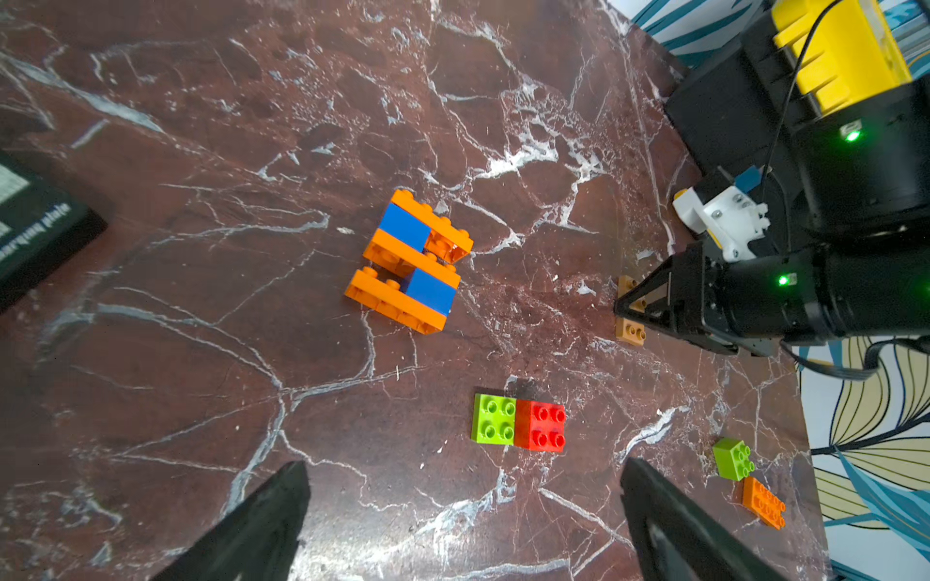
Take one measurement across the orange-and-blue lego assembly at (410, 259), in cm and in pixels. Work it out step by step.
Actual size ~ 6.3 cm
Endpoints: (371, 240), (459, 284)
Apparent size = sqrt((459 - 371)**2 + (284 - 240)**2) = 98 px
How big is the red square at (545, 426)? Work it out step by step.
Actual size ~ 3.6 cm
Endpoints: (515, 424), (563, 428)
Apparent size = sqrt((563 - 515)**2 + (428 - 424)**2) = 48 px
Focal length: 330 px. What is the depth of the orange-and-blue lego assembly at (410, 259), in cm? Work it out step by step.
Distance from the camera = focal length * actual size / apparent size = 330 * 6.3 / 98 = 21.2 cm
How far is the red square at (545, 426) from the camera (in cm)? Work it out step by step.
Distance from the camera = focal length * actual size / apparent size = 330 * 3.6 / 48 = 24.8 cm
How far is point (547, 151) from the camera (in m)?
0.337
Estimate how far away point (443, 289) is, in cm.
21.8
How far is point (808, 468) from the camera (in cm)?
47.5
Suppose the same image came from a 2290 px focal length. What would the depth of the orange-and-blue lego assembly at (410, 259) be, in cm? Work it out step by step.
Distance from the camera = focal length * actual size / apparent size = 2290 * 6.3 / 98 = 147.2 cm
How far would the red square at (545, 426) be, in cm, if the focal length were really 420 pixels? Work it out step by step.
Distance from the camera = focal length * actual size / apparent size = 420 * 3.6 / 48 = 31.5 cm
